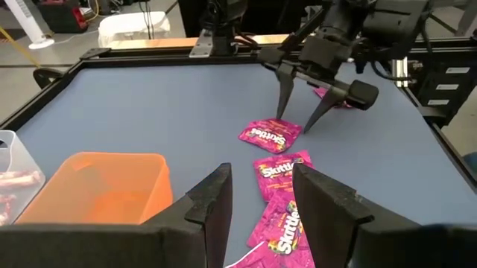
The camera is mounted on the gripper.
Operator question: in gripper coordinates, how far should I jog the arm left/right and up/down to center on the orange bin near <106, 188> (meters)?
Left 0.189 meters and down 0.120 meters
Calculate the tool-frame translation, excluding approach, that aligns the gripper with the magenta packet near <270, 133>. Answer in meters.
Right 0.038 meters and down 0.073 meters
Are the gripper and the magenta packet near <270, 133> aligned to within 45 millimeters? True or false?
False
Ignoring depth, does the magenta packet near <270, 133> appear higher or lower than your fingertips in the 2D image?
Higher
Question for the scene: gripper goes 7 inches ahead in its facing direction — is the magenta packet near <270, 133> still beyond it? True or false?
True
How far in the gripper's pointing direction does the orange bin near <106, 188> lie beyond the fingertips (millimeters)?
180 millimeters
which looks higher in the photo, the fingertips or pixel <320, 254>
The fingertips
